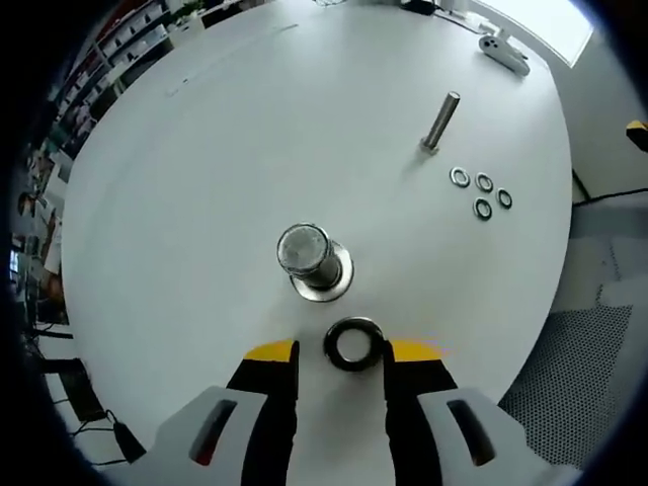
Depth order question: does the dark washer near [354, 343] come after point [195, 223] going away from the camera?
No.
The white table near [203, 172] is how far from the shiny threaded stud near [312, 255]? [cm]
16.4 cm.
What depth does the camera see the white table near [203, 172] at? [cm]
16.2 cm.
